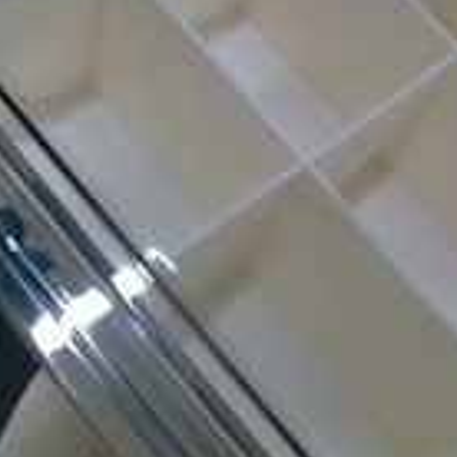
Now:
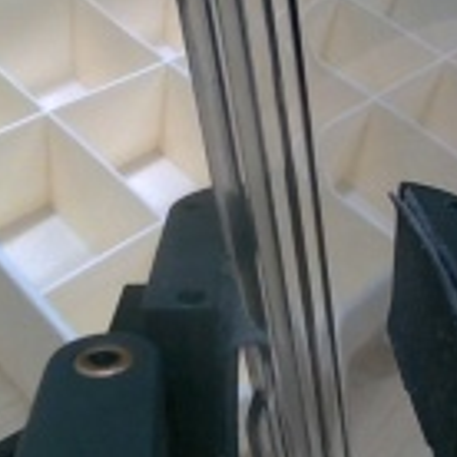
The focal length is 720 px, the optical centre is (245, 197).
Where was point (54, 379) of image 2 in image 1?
on the gripper
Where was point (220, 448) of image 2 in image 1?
on the gripper
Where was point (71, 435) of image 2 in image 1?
on the gripper
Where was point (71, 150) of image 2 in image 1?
[145, 16]
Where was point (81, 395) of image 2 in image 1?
on the gripper
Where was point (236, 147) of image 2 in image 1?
moved
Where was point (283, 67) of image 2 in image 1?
moved
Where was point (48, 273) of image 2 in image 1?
hidden
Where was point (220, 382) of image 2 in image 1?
on the gripper
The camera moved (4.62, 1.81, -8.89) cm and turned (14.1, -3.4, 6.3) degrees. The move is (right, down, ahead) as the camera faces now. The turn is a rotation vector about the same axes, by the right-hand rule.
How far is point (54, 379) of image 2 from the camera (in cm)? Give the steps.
In image 1: it moves with the camera, so can't triangulate
Estimated depth ~ 6.7 cm
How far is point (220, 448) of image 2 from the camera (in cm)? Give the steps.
In image 1: it moves with the camera, so can't triangulate
Estimated depth ~ 7.7 cm
